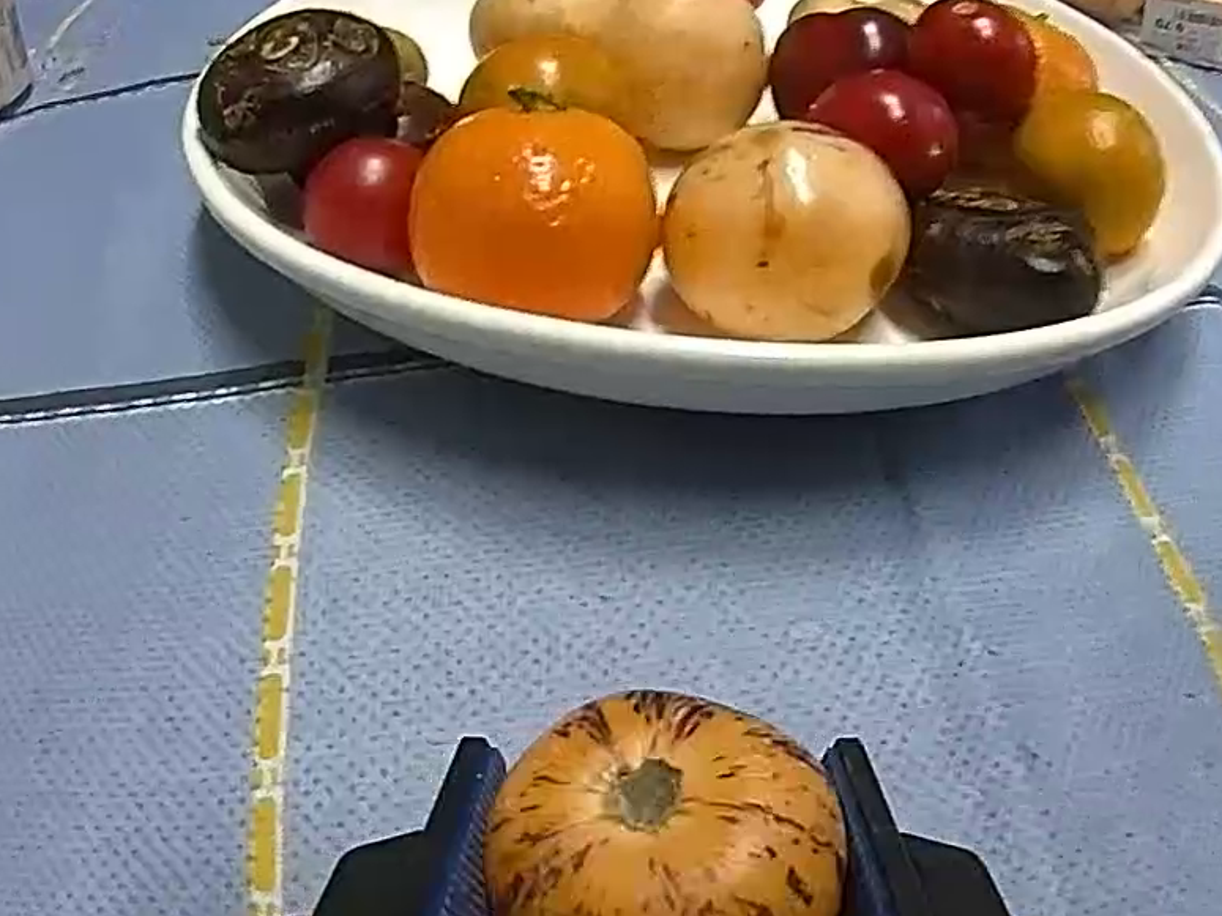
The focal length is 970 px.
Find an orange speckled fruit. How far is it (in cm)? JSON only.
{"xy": [532, 210], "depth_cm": 15.6}
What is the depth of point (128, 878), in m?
0.12
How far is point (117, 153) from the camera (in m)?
0.25
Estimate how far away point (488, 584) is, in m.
0.15
